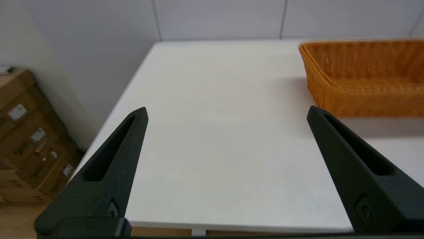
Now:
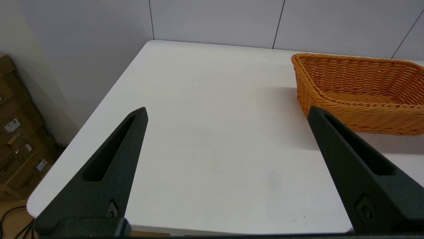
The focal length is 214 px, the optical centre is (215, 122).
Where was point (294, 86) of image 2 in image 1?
[304, 75]
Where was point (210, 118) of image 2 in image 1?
[220, 114]
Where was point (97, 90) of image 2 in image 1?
[111, 95]
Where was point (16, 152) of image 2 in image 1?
[43, 159]
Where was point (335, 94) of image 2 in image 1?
[347, 80]
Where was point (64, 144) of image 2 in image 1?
[85, 149]
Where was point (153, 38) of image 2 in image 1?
[160, 38]
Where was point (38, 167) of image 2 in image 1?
[64, 172]
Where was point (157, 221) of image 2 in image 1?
[175, 217]
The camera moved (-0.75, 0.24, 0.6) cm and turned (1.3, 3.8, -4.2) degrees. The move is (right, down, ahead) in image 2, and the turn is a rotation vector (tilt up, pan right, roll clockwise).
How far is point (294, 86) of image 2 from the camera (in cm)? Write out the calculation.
Same point in image 1: (304, 75)
Lens distortion: small
Corrected for the turn = (304, 75) rotated by (-1.3, -3.8, 4.2) degrees = (290, 87)
Disparity in x = 290 - 294 = -4 px, too small to triangulate
Depth ≈ 55.1 cm
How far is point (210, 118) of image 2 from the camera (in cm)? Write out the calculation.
Same point in image 1: (220, 114)
Lens distortion: small
Corrected for the turn = (220, 114) rotated by (-1.3, -3.8, 4.2) degrees = (206, 119)
Disparity in x = 206 - 210 = -4 px, too small to triangulate
Depth ≈ 43.2 cm
